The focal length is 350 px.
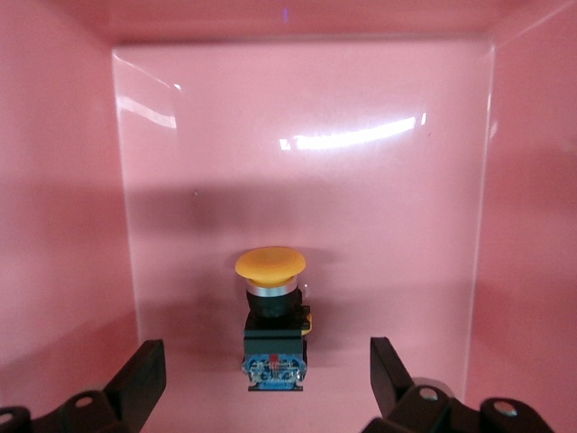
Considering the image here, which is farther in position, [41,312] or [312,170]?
[312,170]

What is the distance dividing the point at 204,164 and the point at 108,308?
3.98 inches

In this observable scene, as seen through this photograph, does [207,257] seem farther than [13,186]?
Yes

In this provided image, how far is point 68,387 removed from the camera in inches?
6.71

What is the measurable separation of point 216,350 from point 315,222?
10.8 centimetres

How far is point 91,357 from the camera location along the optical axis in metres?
0.19

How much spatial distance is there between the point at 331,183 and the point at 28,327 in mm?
165

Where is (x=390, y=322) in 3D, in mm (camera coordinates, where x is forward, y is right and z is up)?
(226, 65, -68)

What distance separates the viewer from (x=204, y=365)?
9.23 inches

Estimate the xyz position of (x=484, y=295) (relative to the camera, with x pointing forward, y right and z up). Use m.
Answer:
(0.204, 0.114, -0.046)

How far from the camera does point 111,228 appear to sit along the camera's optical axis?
204 millimetres

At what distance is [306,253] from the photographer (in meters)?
0.22

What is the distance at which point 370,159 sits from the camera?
0.21 m

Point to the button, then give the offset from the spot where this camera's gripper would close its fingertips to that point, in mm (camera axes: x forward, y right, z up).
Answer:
[272, 307], offset (28, 1, 11)

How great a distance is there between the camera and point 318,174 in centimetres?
21.0

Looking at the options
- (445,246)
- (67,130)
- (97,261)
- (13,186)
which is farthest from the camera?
(445,246)

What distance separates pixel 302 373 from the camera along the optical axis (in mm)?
193

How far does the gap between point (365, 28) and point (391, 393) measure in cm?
17.2
